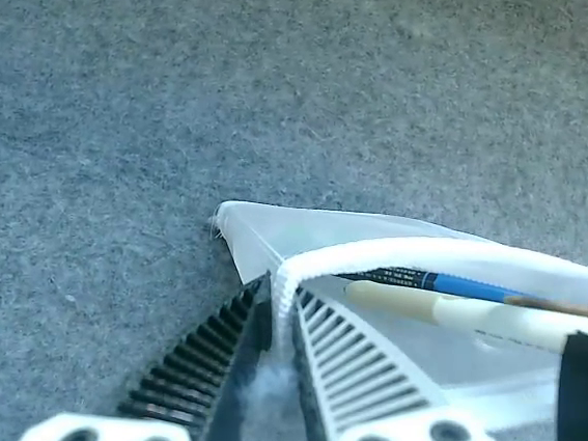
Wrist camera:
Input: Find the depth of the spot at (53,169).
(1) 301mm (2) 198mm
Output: (1) 301mm
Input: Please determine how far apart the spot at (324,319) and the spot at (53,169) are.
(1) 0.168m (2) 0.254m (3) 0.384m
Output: (2) 0.254m
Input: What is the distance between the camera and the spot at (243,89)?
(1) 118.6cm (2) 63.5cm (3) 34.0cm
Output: (3) 34.0cm
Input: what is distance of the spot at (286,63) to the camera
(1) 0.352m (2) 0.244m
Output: (1) 0.352m
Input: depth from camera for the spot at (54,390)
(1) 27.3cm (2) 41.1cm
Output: (1) 27.3cm
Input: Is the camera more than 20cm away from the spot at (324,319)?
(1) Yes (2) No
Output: (2) No
